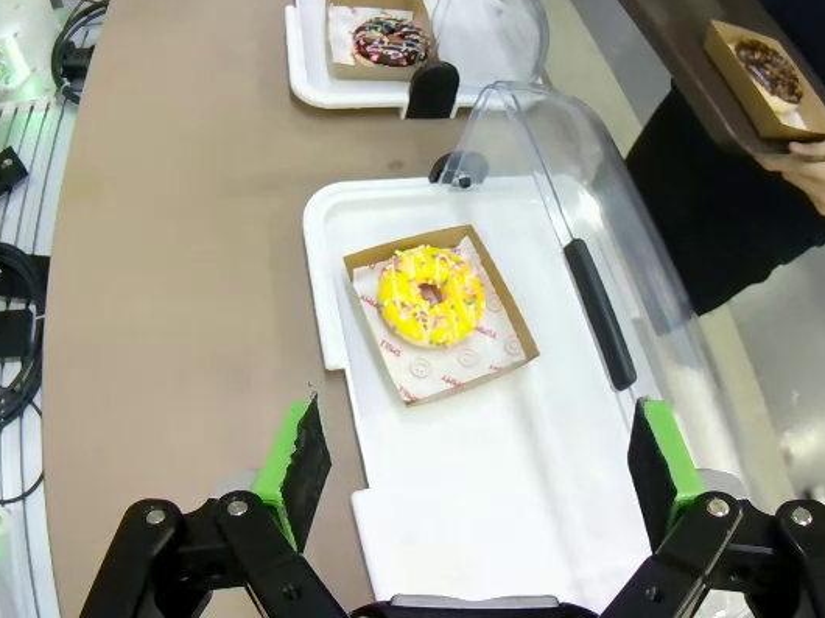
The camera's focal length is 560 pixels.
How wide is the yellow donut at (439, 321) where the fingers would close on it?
9 cm
